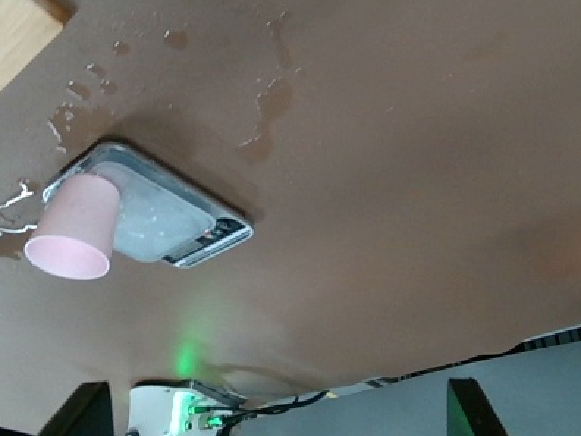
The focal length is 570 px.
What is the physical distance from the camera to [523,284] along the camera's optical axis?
30.45 inches

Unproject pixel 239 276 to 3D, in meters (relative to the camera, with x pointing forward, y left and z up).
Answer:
(0.808, 0.070, -0.081)

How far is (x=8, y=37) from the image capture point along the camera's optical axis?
463 millimetres

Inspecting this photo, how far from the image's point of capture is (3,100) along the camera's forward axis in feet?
1.810

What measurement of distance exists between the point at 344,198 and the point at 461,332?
403mm

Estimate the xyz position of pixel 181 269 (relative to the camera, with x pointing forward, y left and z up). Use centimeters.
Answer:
(80.4, 15.1, -7.0)

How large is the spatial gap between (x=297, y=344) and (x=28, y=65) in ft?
2.132

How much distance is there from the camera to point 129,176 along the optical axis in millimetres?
573

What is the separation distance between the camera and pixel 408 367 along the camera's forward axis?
105.5cm

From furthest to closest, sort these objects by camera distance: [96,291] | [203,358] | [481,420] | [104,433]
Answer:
[203,358]
[96,291]
[104,433]
[481,420]

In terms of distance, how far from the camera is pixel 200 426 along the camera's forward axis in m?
1.191

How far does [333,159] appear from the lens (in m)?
0.584

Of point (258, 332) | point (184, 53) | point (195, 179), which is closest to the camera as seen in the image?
point (184, 53)

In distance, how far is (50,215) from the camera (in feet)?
1.751

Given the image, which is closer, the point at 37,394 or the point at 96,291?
the point at 96,291

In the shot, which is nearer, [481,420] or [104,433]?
[481,420]

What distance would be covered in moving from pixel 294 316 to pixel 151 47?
1.737 ft

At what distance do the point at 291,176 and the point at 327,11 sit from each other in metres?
0.215

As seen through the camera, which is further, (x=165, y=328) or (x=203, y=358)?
(x=203, y=358)

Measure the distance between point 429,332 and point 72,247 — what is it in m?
0.594

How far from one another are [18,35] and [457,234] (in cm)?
50.6

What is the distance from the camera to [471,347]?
0.960 meters

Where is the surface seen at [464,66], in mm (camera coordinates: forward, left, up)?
(472, -149, 130)
